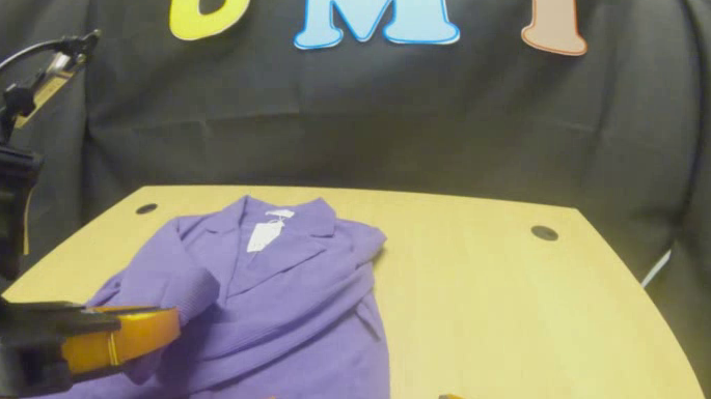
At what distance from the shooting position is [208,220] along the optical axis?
574mm

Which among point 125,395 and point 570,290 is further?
point 570,290

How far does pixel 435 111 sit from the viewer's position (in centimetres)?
63.7

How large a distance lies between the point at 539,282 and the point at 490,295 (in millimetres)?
86

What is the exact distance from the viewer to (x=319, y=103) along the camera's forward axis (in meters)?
0.686

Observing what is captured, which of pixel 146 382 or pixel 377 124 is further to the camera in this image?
pixel 377 124

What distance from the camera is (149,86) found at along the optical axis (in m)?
0.756

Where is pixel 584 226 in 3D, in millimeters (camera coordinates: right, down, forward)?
(459, 40, 554)

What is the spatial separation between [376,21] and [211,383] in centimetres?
71.3

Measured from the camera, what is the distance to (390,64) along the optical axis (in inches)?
24.27

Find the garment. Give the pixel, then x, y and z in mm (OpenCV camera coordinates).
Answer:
(313,370), at (-40, 178, 268)

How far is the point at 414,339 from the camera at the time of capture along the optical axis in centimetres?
31.4

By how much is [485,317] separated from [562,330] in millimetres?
99

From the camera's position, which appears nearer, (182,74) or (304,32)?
(304,32)

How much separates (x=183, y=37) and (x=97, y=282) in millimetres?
698

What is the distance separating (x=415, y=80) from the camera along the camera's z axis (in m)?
0.618

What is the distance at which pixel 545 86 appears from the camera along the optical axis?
56.5cm

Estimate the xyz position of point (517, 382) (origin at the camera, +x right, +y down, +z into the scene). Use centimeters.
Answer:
(15.8, 19.2, 24.5)
